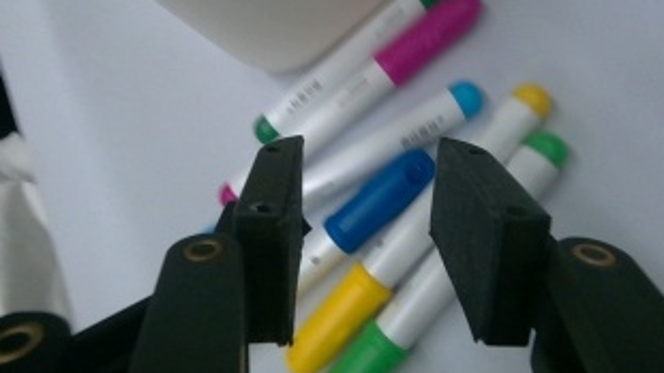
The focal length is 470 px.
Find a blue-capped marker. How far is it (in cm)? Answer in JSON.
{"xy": [390, 189], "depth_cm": 17.5}
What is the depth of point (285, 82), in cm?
22.0
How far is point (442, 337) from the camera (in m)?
0.165
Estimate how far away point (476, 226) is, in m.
0.077
